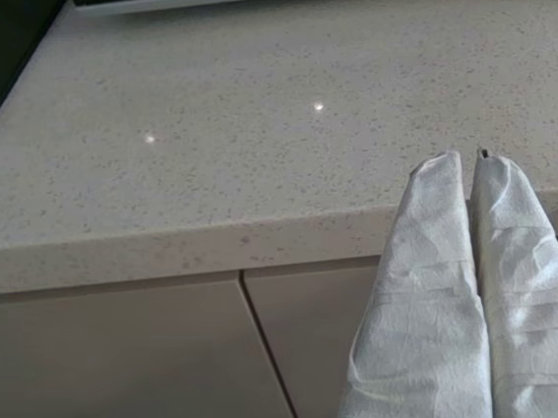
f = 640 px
depth at pixel (291, 210): 35 cm
pixel (142, 58) depth estimate: 50 cm
pixel (142, 58) → pixel (291, 210) length: 22 cm
